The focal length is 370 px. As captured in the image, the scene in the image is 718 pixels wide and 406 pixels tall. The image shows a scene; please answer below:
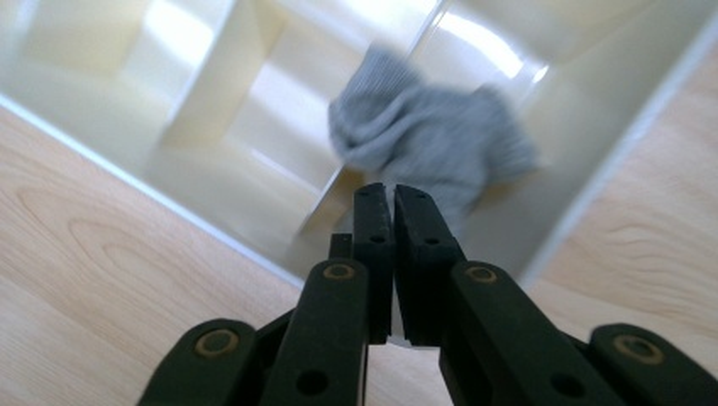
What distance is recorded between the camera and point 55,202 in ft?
0.601

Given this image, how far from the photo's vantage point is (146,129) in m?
0.140

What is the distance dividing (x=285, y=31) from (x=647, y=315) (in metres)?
0.213

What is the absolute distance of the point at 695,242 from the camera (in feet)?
0.546

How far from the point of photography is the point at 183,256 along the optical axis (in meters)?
0.183

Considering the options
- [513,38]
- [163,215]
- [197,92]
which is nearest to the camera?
[197,92]

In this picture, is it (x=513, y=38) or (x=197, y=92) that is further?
(x=513, y=38)

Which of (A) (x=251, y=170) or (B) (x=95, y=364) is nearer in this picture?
(A) (x=251, y=170)

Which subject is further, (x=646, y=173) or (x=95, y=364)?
(x=95, y=364)

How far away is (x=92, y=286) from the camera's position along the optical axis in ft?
0.621

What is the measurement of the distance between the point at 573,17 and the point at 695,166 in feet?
0.280

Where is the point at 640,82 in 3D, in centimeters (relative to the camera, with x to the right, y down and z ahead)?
(7.9, -3.4, 10.3)

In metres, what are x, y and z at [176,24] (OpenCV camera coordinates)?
(-0.083, -0.081, 0.166)

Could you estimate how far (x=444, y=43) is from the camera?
0.159 meters

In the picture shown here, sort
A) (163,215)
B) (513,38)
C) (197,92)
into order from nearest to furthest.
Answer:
(197,92) → (513,38) → (163,215)

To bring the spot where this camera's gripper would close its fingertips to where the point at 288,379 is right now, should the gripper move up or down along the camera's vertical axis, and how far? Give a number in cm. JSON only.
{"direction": "down", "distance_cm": 1.7}

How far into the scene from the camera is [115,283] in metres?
0.188

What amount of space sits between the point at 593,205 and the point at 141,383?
0.805 feet

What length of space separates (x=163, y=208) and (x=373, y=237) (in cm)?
14.0

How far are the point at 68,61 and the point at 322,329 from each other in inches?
6.71

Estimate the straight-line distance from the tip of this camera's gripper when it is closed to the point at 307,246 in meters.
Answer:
0.071

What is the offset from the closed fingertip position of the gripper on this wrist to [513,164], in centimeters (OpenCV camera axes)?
(4.6, -2.0, 1.8)

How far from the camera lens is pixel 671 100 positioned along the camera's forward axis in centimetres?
15.7

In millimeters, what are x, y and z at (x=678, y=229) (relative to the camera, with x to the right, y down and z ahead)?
(145, 12, 166)

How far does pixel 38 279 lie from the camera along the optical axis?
19.1 cm

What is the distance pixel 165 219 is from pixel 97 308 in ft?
0.211

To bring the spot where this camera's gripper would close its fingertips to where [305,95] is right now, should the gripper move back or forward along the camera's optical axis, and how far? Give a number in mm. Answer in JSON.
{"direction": "forward", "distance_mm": 54}
